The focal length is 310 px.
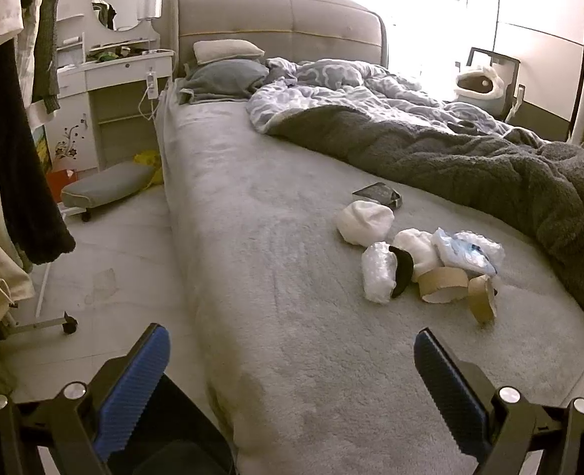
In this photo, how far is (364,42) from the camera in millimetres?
1843

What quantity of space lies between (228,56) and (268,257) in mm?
1356

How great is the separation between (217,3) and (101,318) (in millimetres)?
1746

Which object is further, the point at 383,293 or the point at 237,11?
the point at 237,11

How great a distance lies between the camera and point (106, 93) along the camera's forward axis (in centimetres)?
135.9

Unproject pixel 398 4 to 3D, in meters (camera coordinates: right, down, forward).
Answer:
(0.880, -1.919, 1.876)

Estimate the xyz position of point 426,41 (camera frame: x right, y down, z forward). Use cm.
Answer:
(114.6, -166.8, 204.0)

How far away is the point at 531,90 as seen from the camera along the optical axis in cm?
146.6

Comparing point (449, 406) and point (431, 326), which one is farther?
point (431, 326)

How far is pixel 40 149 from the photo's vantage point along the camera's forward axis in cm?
114.0

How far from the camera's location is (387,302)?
288mm

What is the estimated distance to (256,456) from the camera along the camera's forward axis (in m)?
0.222

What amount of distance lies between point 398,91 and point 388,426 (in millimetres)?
1620

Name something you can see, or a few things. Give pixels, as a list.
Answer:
- black plastic bin [173, 465]

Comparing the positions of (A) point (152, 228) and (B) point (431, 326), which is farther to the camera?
(A) point (152, 228)

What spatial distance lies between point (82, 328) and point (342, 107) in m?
0.898

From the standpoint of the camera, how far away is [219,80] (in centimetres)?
117.6

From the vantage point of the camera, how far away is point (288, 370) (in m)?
0.237
